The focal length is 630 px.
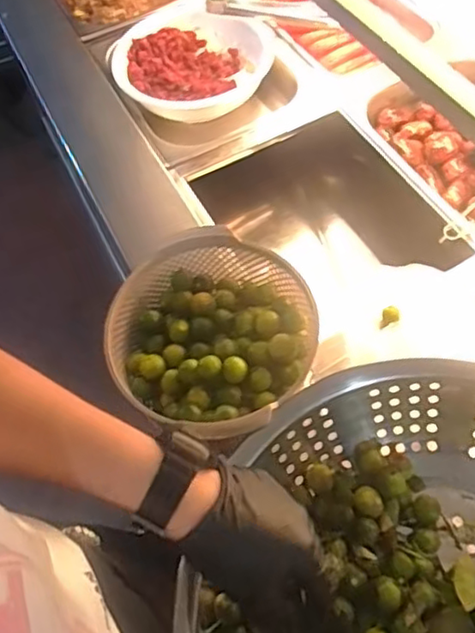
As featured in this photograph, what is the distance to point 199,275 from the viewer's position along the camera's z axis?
65.8 cm

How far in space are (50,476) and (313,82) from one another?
69.7 centimetres

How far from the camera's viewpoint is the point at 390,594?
1.660ft

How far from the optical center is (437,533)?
545 mm

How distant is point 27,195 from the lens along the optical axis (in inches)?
77.12

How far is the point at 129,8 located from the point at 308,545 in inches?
38.84

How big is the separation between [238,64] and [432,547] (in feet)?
2.507

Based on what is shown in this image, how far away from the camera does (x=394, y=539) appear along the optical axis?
20.88 inches

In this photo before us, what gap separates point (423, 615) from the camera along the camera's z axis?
50.2 centimetres

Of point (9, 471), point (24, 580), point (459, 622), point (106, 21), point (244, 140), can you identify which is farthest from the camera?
point (106, 21)

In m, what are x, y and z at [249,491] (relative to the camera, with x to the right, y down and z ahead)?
(0.008, 0.111, 0.426)

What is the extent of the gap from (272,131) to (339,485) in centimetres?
51.1

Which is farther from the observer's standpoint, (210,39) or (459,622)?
(210,39)

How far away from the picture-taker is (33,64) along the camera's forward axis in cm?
103.5

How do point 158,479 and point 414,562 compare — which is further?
point 414,562

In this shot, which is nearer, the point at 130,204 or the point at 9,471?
the point at 9,471

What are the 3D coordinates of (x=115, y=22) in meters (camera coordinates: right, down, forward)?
(-0.214, -0.513, 1.043)

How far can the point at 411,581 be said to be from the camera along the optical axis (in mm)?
513

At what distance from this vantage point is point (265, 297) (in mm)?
644

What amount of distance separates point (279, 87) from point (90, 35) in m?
0.344

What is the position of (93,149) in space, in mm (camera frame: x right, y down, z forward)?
(-248, -287, 1051)

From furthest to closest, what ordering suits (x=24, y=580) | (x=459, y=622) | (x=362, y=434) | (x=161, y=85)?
(x=161, y=85) > (x=362, y=434) > (x=459, y=622) > (x=24, y=580)

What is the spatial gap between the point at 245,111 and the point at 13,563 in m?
0.822
